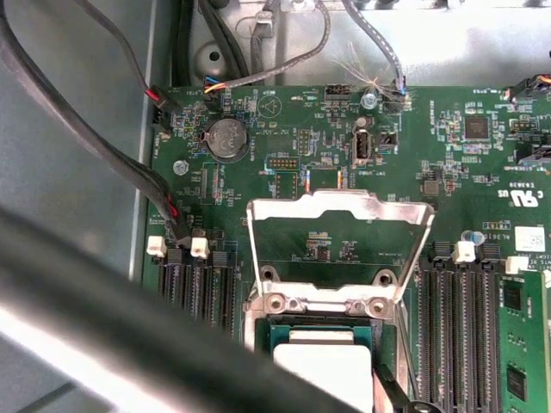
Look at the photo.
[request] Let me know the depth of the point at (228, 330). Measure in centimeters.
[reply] Roughly 16.1 centimeters
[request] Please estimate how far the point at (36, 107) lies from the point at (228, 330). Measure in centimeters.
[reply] Roughly 11.8 centimeters
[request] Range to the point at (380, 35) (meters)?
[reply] Roughly 0.116 meters
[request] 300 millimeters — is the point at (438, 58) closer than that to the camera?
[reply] Yes
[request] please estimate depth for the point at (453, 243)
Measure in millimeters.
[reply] Roughly 160 millimeters
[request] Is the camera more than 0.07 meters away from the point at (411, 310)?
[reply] Yes
